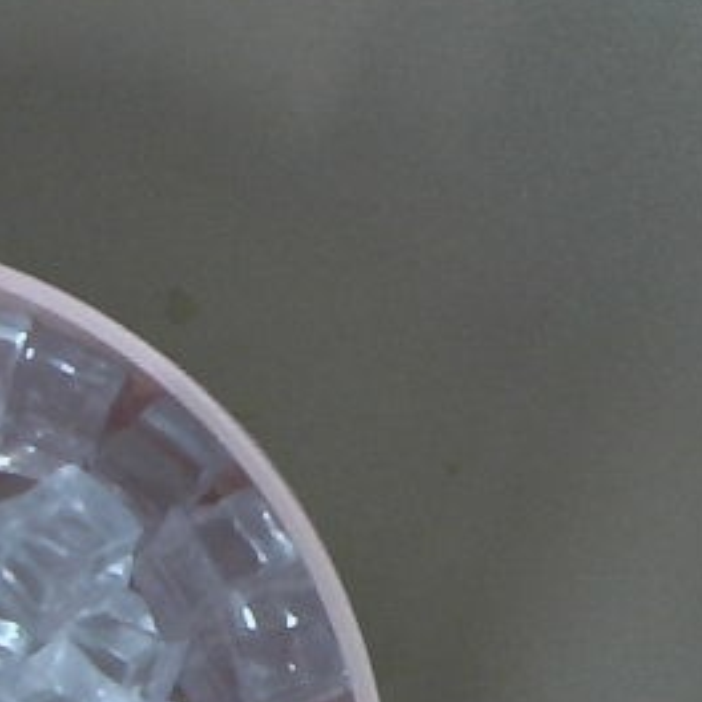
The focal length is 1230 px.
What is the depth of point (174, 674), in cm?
24.3
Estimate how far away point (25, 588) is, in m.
0.24
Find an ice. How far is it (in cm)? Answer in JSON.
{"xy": [65, 392], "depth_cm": 24.7}
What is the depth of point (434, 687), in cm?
29.3
